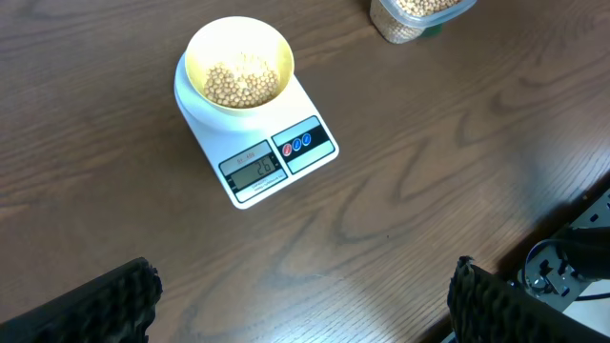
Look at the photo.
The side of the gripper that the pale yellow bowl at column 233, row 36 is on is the left.
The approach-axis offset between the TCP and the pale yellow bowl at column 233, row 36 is thirty-three centimetres.
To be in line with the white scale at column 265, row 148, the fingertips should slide five centimetres left.
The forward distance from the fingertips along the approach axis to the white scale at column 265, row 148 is twenty-nine centimetres.
